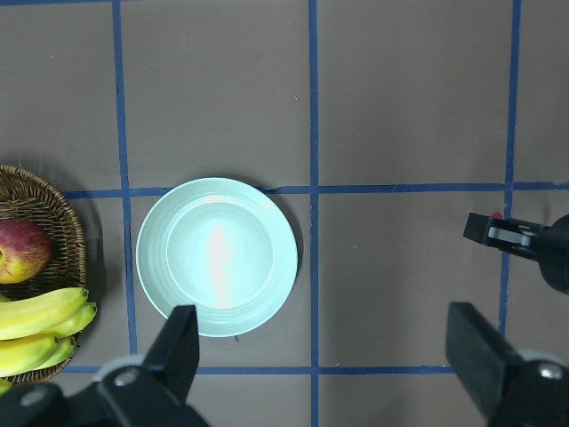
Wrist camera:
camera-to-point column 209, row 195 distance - 513 millimetres.
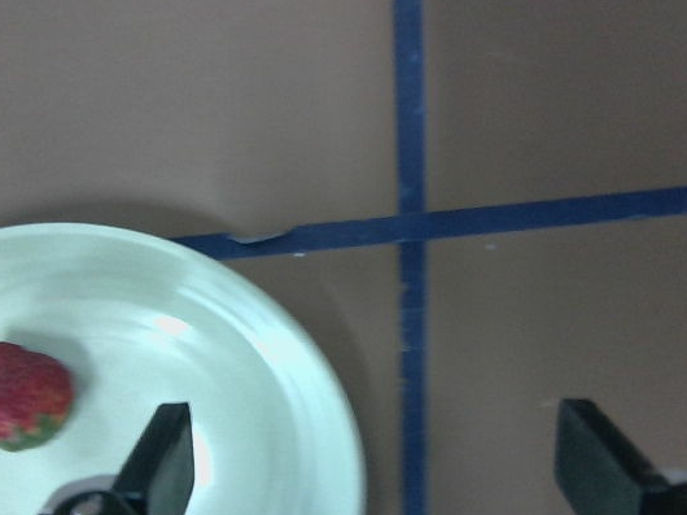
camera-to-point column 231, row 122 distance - 201 millimetres.
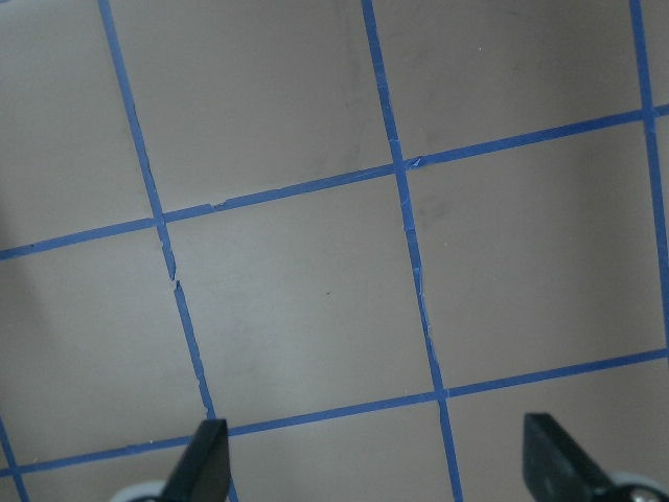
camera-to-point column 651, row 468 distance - 509 millimetres.
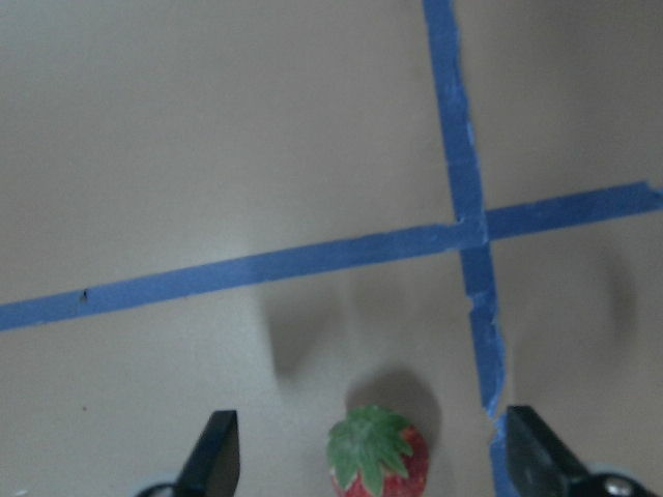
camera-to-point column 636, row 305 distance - 154 millimetres.
